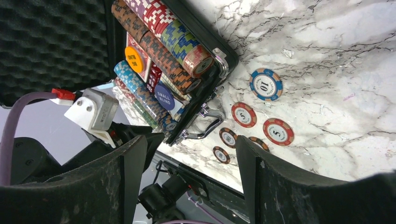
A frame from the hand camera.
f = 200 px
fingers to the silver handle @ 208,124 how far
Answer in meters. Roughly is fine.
Distance is 0.21 meters.
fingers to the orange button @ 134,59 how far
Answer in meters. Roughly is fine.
Distance is 0.25 meters.
